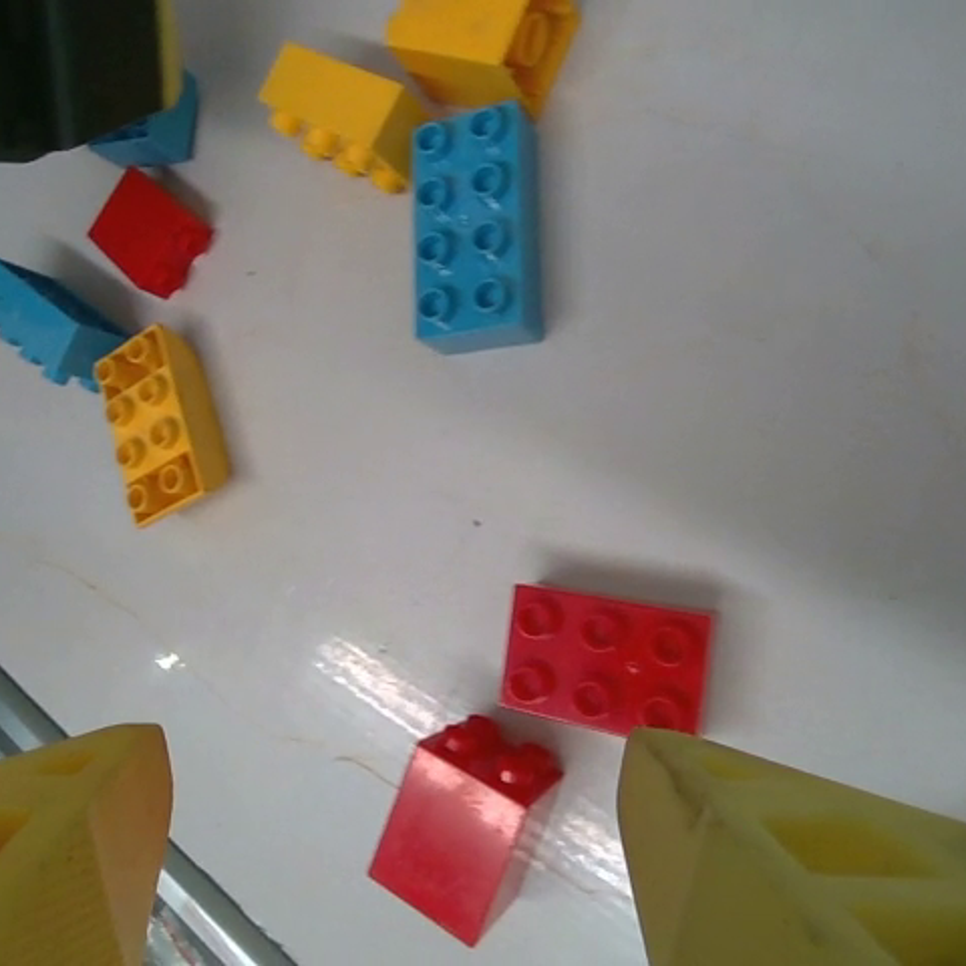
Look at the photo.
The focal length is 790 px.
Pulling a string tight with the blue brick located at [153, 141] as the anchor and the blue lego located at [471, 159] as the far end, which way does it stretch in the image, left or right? right
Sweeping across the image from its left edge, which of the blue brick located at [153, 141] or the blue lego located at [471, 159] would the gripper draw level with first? the blue brick
